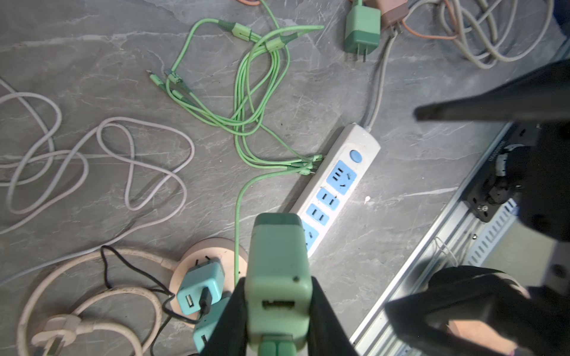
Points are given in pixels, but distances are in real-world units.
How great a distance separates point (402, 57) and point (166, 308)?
1.516ft

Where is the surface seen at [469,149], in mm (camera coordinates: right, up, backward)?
(329, 40, -343)

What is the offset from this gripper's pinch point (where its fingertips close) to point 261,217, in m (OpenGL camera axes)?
(-0.008, 0.030, -0.010)

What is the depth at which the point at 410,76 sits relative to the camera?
313 mm

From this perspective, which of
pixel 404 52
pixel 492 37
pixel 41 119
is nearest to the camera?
pixel 41 119

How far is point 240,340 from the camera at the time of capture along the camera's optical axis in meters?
0.065

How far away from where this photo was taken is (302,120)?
0.285 m

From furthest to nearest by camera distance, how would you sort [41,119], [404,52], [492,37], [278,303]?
[492,37], [404,52], [41,119], [278,303]

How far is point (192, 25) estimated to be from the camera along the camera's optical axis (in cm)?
25.1

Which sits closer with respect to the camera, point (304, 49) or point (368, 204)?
point (304, 49)

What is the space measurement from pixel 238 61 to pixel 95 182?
22.6 cm

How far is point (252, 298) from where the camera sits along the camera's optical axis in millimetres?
73

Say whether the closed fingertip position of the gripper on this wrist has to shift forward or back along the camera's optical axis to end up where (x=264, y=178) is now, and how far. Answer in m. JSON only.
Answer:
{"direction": "forward", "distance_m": 0.186}

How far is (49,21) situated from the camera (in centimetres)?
22.4

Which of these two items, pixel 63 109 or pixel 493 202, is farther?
pixel 493 202

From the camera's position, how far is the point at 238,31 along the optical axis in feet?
0.825

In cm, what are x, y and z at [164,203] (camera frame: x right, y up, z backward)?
(-14.6, -3.6, -25.8)

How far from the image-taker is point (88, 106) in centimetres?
23.6

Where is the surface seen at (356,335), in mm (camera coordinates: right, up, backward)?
(129, -247, -326)

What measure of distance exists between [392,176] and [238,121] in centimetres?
24.9

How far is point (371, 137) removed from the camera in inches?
10.75

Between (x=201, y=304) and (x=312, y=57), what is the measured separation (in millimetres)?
308

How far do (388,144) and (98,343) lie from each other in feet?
1.557

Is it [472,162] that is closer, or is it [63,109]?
[63,109]

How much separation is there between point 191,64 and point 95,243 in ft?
0.784

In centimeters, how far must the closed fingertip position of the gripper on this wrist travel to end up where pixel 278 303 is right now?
2.2

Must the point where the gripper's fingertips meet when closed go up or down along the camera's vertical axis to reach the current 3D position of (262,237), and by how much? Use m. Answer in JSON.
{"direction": "up", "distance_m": 0.024}
